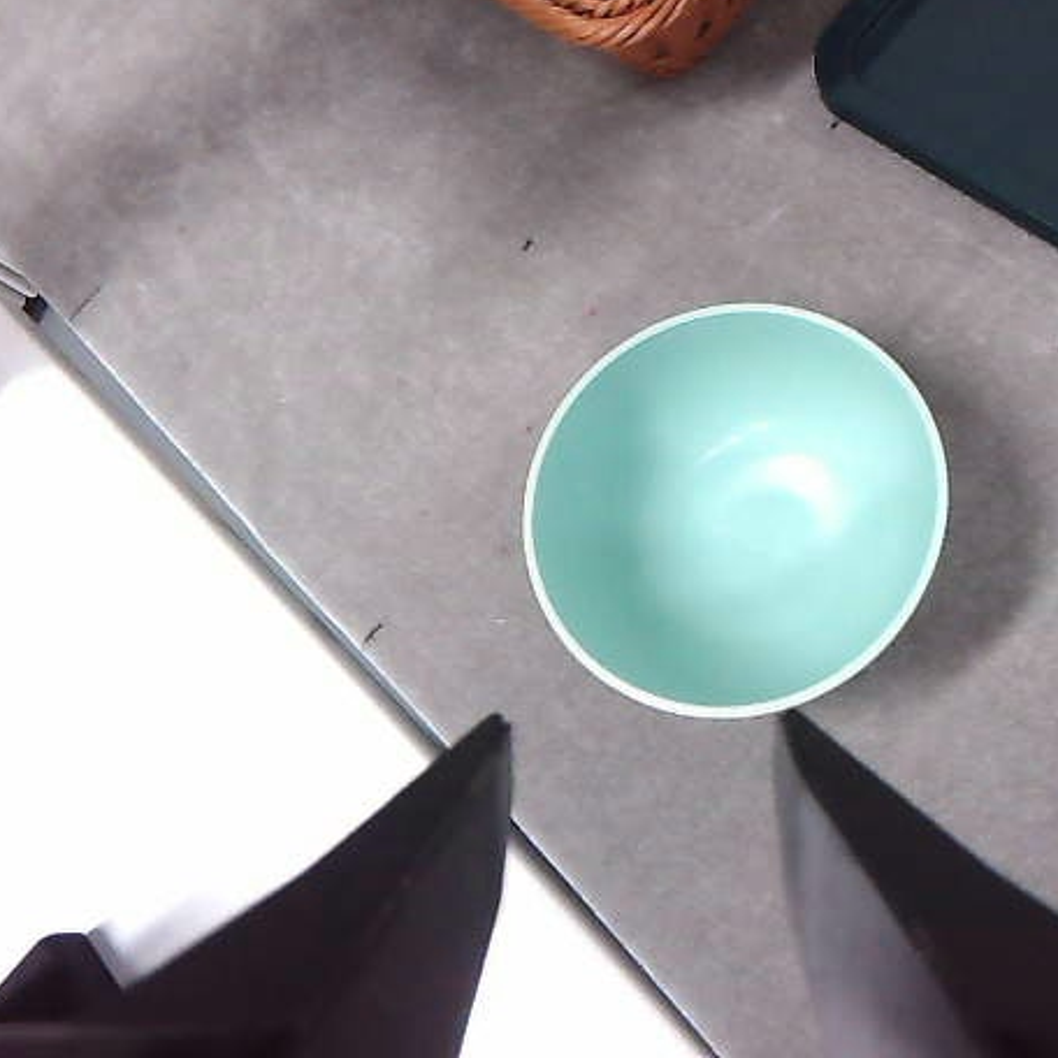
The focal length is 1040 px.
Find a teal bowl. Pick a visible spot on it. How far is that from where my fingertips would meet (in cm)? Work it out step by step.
Where the fingertips would meet: at (646, 749), depth ≈ 12.3 cm
Teal bowl: at (736, 513), depth ≈ 33.8 cm
Forward = object depth - fingertip depth = 33.8 - 12.3 = 21.5 cm
Right of the fingertips ≈ 3.1 cm
Down from the fingertips ≈ -2.5 cm
Total distance = √(forward² + right² + down²) = √(21.5² + 3.1² + (-2.5)²) = 21.9 cm
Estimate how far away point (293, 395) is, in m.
0.41
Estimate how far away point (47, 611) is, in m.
0.41
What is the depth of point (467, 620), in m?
0.36
